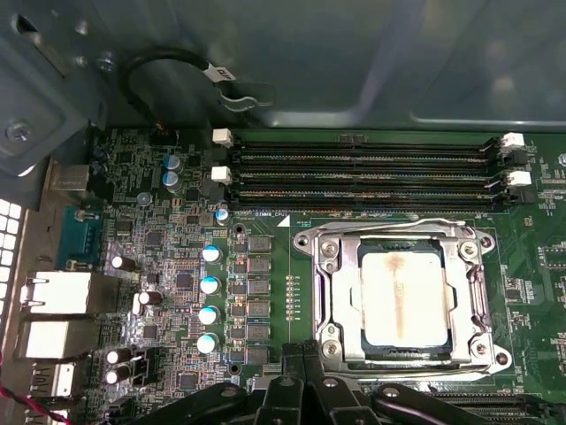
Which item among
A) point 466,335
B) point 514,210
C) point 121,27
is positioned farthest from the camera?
point 514,210

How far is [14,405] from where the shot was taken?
135 millimetres

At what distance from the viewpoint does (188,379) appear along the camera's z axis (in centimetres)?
16.0

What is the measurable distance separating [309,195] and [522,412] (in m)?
0.14

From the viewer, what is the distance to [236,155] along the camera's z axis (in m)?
0.18

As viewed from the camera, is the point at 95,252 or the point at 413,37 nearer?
the point at 413,37

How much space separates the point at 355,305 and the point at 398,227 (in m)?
0.05

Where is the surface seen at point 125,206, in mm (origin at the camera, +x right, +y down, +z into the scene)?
(-80, -5, 180)

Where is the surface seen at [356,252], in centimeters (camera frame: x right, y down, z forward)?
(3.7, 1.8, 17.0)

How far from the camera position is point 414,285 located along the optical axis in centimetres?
16.5

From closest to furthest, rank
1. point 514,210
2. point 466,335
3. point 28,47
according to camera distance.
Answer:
point 28,47
point 466,335
point 514,210

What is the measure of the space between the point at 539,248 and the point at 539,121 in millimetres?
69

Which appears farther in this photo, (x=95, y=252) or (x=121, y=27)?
(x=95, y=252)

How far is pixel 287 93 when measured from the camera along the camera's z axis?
0.17 metres

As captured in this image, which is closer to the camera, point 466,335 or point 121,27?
point 121,27

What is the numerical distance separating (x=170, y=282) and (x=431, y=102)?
0.510ft

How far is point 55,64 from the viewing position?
11.5 centimetres

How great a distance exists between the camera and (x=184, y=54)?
138 millimetres

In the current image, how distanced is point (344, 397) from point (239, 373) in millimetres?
76

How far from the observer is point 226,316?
6.58 inches

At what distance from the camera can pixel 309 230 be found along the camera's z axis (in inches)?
6.99

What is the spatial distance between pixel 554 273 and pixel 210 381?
178 mm

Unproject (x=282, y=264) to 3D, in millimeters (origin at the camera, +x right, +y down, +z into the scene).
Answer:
(1, 24, 174)
